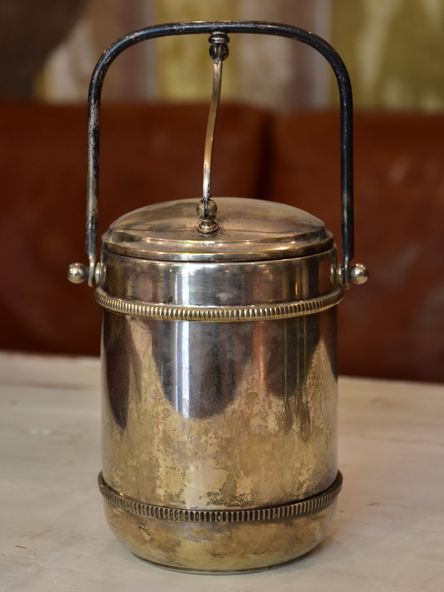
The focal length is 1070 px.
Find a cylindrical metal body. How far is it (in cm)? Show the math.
Position in the image: (220, 407)
Endpoints: (220, 200), (220, 570)
Apparent size = 570 - 200 = 370 px
Actual size: about 21.1 cm
Depth = focal length * actual size / apparent size = 1070 * 21.1 / 370 = 61.0 cm
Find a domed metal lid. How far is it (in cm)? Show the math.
Position in the image: (224, 243)
Endpoints: (102, 238), (329, 233)
Apparent size = sqrt((329 - 102)^2 + (238 - 233)^2) = 227 px
Actual size: about 12.9 cm
Depth = focal length * actual size / apparent size = 1070 * 12.9 / 227 = 60.8 cm
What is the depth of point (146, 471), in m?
0.62
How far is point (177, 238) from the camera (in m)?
0.59
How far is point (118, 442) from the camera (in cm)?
63.3
